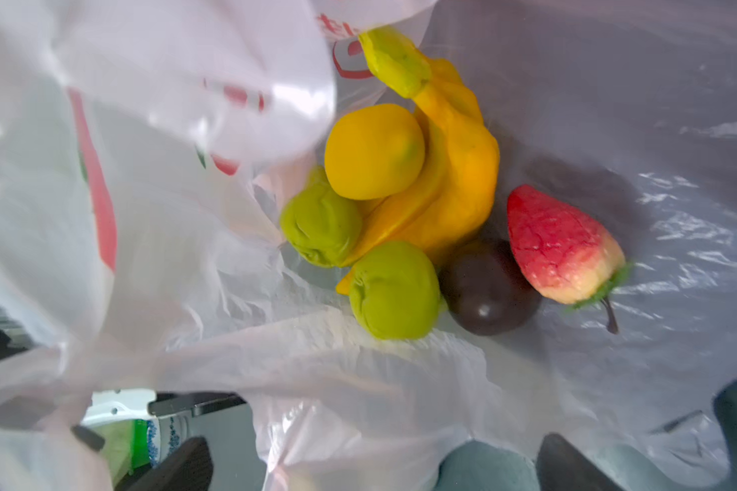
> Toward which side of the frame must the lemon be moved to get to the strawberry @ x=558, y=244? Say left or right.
right
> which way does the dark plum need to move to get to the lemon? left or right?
left
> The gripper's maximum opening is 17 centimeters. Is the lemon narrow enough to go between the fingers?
yes
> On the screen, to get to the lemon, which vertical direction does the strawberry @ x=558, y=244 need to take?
up
